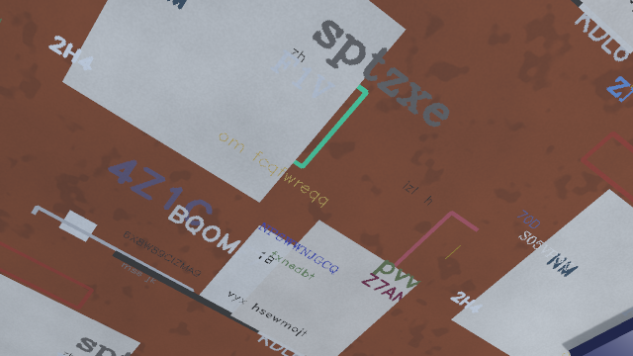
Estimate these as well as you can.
nearest pick (point (205,51), point (443,293)) - Point (205,51).
camera-to-point (117,267) distance - 22.9 centimetres.
point (376,330) z-depth - 24.4 centimetres.
camera range to point (196,8) - 17.6 centimetres.
distance camera to point (377,291) - 23.3 centimetres.
